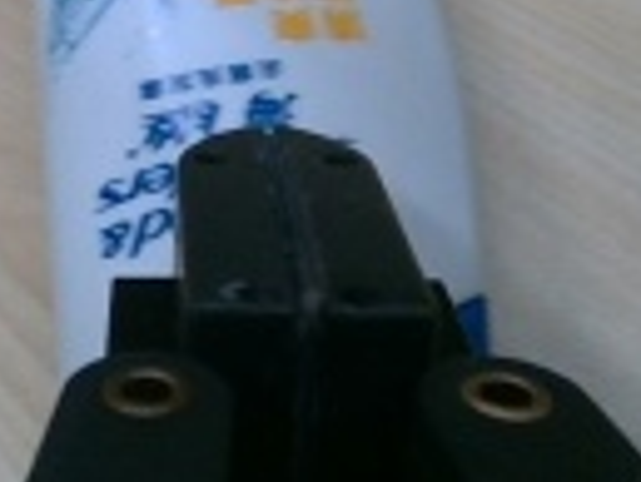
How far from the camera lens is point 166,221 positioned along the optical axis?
0.117 meters

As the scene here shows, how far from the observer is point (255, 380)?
0.252ft

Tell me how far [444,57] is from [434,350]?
86 mm

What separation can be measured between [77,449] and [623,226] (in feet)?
0.383

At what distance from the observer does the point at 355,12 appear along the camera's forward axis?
151mm

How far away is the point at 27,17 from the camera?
0.642 ft

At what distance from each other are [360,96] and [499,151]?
3.6 cm

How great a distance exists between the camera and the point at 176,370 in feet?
0.237

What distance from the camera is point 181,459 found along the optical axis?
64 millimetres

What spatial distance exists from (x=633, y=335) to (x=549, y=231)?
0.019 m

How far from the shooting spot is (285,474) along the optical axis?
0.079 metres

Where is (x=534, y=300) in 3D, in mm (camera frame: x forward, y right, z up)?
(161, 29, -8)

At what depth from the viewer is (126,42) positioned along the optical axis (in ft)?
0.478

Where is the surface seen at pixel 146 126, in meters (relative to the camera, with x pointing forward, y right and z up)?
(0.139, -0.023, 0.015)

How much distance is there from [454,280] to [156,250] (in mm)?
33

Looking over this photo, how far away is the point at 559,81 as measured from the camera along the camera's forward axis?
177 mm

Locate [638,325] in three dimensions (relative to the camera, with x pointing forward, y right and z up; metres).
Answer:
(0.158, 0.043, -0.011)
